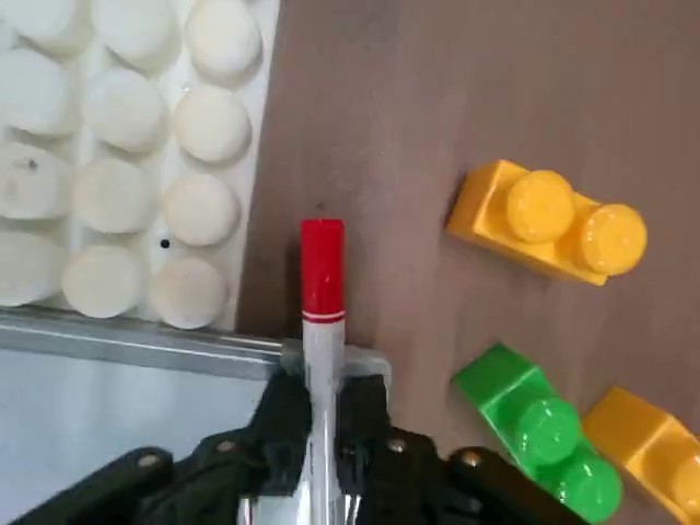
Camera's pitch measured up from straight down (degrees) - 7 degrees
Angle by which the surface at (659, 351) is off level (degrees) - 0 degrees
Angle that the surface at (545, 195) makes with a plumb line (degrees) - 86 degrees
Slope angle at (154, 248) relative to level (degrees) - 18 degrees
